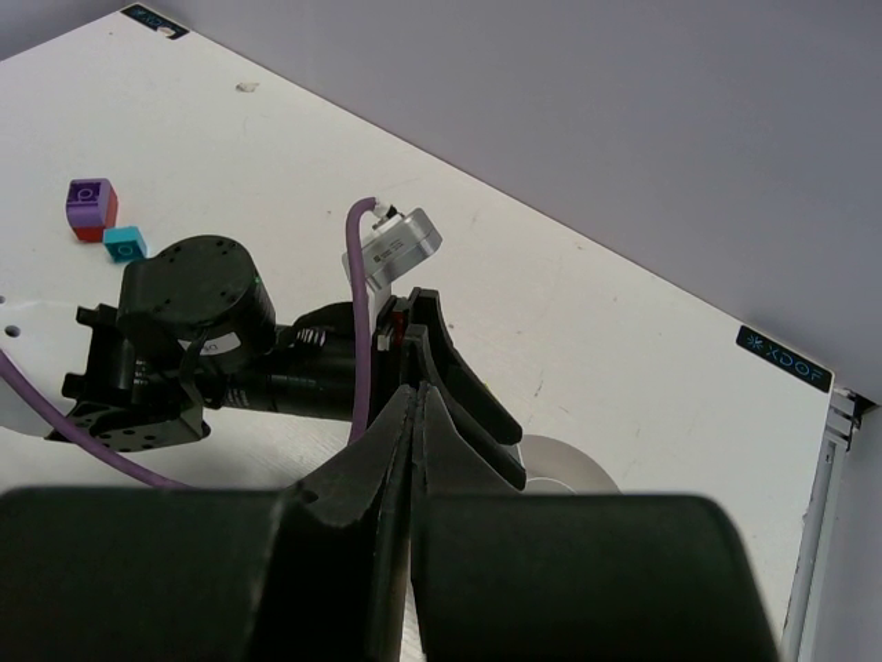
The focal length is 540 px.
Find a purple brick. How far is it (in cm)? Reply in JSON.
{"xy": [86, 206], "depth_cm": 54.8}
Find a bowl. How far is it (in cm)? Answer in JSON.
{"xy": [571, 462], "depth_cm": 42.1}
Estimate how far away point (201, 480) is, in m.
0.454
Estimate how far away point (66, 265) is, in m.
0.553
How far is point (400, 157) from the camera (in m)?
0.708
